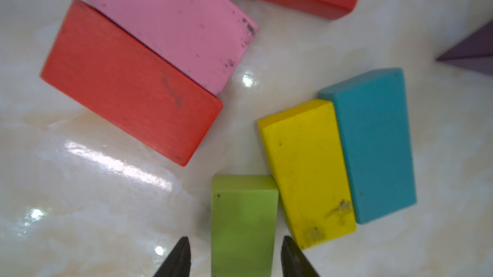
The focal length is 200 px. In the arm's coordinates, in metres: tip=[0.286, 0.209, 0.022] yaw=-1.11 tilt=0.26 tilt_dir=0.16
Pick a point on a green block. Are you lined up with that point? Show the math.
Green block: pixel (244, 195)
Where the gripper would land: (236, 251)
Error right in the image ≈ 0.003 m
Error up in the image ≈ 0.031 m
Image right, in the arm's axes = (cos(yaw), sin(yaw)) = (cos(-1.11), sin(-1.11)) = (0.445, -0.896)
Image up, in the arm's axes = (-sin(yaw), cos(yaw)) = (0.896, 0.445)
Move = error right · image right + error up · image up = 0.003 · (0.445, -0.896) + 0.031 · (0.896, 0.445) = (0.029, 0.011) m
Target = tip + move = (0.286, 0.209) + (0.029, 0.011) = (0.315, 0.220) m
Length of the move = √(0.029² + 0.011²) = 0.031 m
Lined up (within 0.02 m)? 0.031 ≥ 0.02, so no
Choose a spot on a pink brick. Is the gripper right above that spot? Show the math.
Pink brick: pixel (163, 3)
Where the gripper would land: (236, 251)
Error right in the image ≈ -0.025 m
Error up in the image ≈ 0.096 m
Image right, in the arm's axes = (cos(yaw), sin(yaw)) = (cos(-1.11), sin(-1.11)) = (0.445, -0.896)
Image up, in the arm's axes = (-sin(yaw), cos(yaw)) = (0.896, 0.445)
Move = error right · image right + error up · image up = -0.025 · (0.445, -0.896) + 0.096 · (0.896, 0.445) = (0.075, 0.065) m
Target = tip + move = (0.286, 0.209) + (0.075, 0.065) = (0.361, 0.274) m
Length of the move = √(0.075² + 0.065²) = 0.099 m
Lined up (within 0.02 m)? 0.099 ≥ 0.02, so no
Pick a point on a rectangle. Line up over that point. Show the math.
Rectangle: pixel (300, 133)
Where the gripper would land: (236, 251)
Error right in the image ≈ 0.025 m
Error up in the image ≈ 0.055 m
Image right, in the arm's axes = (cos(yaw), sin(yaw)) = (cos(-1.11), sin(-1.11)) = (0.445, -0.896)
Image up, in the arm's axes = (-sin(yaw), cos(yaw)) = (0.896, 0.445)
Move = error right · image right + error up · image up = 0.025 · (0.445, -0.896) + 0.055 · (0.896, 0.445) = (0.060, 0.002) m
Target = tip + move = (0.286, 0.209) + (0.060, 0.002) = (0.346, 0.211) m
Length of the move = √(0.060² + 0.002²) = 0.060 m
Lined up before the move (within 0.02 m)? 0.060 ≥ 0.02, so no
